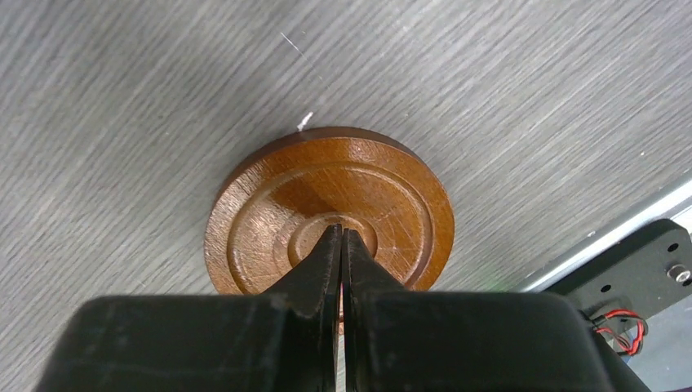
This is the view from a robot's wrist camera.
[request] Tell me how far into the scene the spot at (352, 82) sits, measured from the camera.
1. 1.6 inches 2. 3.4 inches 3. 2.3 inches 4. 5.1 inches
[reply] 4. 5.1 inches
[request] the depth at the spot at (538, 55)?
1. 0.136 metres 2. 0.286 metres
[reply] 1. 0.136 metres
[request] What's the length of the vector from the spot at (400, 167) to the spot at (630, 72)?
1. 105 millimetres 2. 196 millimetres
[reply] 1. 105 millimetres
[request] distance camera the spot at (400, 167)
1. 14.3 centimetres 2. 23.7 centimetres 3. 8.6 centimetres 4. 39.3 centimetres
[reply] 1. 14.3 centimetres
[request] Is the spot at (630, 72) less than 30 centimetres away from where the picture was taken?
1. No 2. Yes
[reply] 2. Yes
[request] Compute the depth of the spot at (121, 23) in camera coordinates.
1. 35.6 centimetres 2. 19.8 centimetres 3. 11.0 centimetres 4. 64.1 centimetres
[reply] 3. 11.0 centimetres
